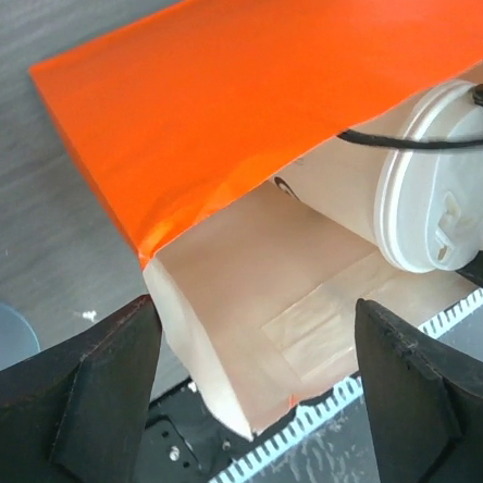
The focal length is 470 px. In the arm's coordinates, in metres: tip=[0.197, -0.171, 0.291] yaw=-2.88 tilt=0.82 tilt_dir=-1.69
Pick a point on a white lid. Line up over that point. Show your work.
White lid: at (442, 189)
Where the gripper would land: (142, 231)
Offset right in the picture ≈ 0.091 m
Offset up in the picture ≈ 0.036 m
Picture right, in the arm's axes = (cos(yaw), sin(yaw)) = (cos(-2.88), sin(-2.88)) = (-0.966, -0.259)
Picture up, in the arm's axes = (-sin(yaw), cos(yaw)) = (0.259, -0.966)
Move = offset right × picture right + offset up × picture up = 0.091 × (-0.966, -0.259) + 0.036 × (0.259, -0.966) = (-0.079, -0.058) m
Goal = tip + move = (0.197, -0.171) + (-0.079, -0.058) = (0.118, -0.229) m
Length of the move = √((-0.079)² + (-0.058)²) = 0.098 m
Lined up before the move (within 0.02 m)? 0.098 ≥ 0.02, so no
